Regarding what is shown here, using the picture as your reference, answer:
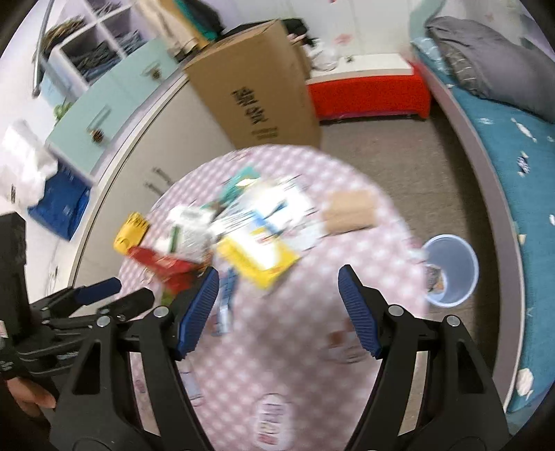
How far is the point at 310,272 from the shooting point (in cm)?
24.3

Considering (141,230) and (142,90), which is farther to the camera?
(142,90)

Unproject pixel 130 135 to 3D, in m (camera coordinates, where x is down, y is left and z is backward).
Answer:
(-0.316, 0.603, -0.673)

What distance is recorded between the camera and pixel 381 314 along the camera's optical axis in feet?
0.239

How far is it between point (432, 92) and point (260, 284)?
137.5 centimetres

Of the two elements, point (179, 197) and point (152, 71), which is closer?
point (179, 197)

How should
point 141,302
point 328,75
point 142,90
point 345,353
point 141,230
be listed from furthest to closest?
point 328,75, point 142,90, point 141,230, point 345,353, point 141,302

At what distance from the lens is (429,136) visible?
104.7 cm

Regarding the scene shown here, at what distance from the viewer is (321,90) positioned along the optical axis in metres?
1.110

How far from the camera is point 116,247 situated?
1.166 ft

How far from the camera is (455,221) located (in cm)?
77.3

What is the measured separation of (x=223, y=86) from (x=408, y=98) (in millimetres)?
1065

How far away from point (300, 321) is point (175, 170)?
0.816 m

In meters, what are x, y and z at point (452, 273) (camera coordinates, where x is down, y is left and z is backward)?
(0.230, -0.673, -0.601)

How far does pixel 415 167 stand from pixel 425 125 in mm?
406

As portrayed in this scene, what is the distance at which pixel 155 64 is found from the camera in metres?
0.702

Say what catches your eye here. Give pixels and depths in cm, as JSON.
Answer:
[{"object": "worktop", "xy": [312, 347], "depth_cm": 19.8}]

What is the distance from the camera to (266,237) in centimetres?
25.1
